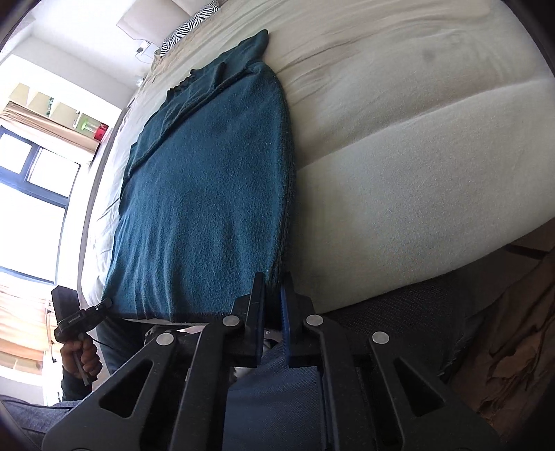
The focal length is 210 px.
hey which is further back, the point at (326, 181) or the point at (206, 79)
point at (206, 79)

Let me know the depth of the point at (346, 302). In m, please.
0.134

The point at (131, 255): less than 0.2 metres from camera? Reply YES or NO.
NO

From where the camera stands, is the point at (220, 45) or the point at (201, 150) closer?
point at (201, 150)

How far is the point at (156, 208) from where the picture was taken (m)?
0.303

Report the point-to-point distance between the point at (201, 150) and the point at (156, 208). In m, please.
0.117

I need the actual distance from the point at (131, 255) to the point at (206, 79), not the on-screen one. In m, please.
0.361

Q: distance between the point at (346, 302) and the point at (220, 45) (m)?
0.649

